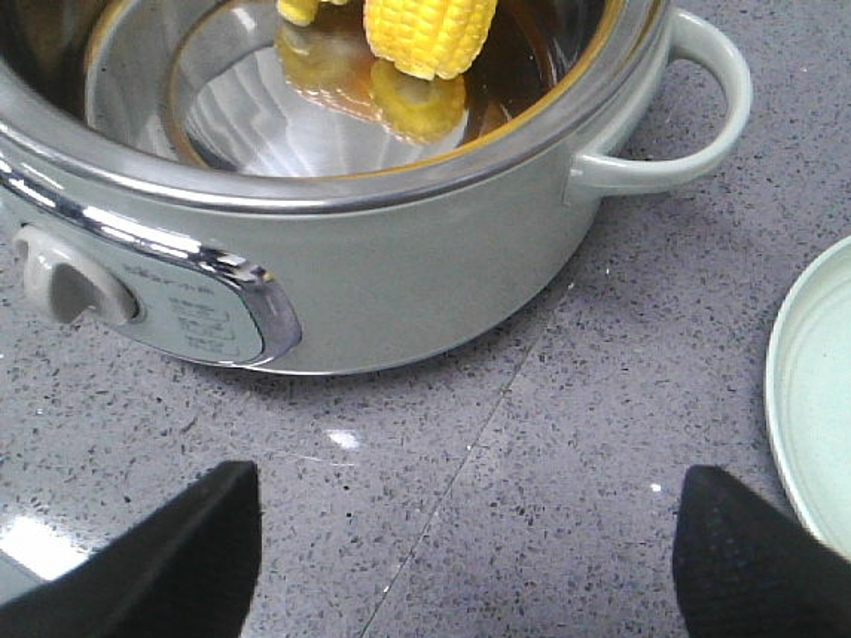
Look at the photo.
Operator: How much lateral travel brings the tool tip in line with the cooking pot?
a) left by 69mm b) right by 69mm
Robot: a
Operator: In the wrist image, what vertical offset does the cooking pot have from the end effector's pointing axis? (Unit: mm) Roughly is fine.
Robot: Up by 17mm
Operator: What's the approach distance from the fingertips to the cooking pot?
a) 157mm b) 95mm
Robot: b
